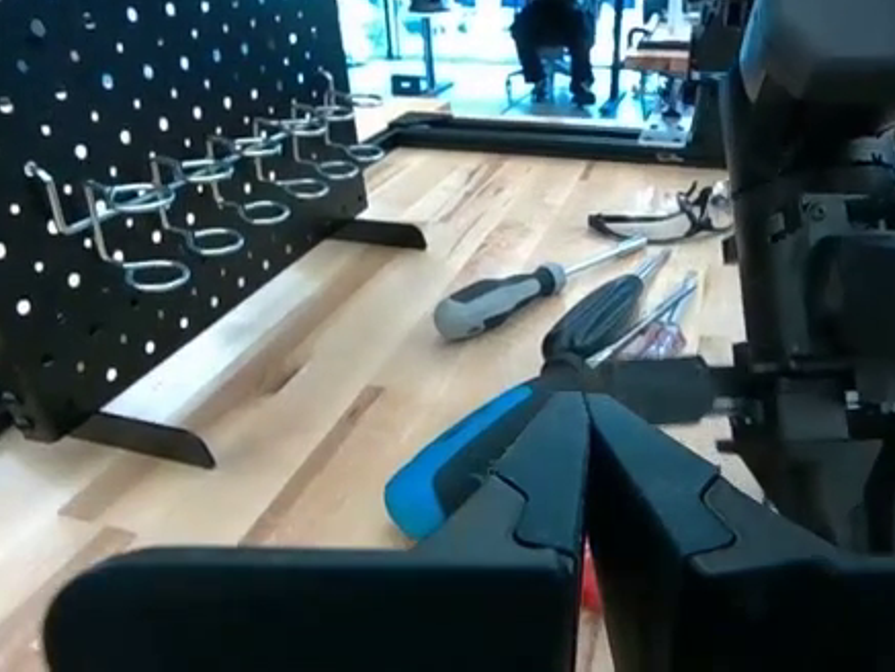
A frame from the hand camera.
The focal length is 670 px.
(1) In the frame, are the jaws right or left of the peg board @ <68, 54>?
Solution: right
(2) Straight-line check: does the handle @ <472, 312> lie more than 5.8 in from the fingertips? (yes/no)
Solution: Yes
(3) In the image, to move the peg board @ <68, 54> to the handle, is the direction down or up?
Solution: down
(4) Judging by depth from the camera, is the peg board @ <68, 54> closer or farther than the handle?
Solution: closer
